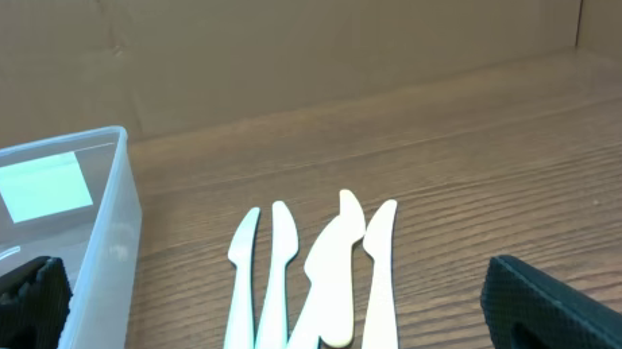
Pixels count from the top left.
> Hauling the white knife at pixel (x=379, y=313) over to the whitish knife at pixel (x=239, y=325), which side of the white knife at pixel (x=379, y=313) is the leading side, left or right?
Left
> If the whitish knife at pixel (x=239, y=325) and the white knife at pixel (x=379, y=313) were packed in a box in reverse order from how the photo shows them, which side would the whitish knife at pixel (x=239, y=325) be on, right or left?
Right
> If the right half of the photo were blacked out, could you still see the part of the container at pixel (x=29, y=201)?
Yes
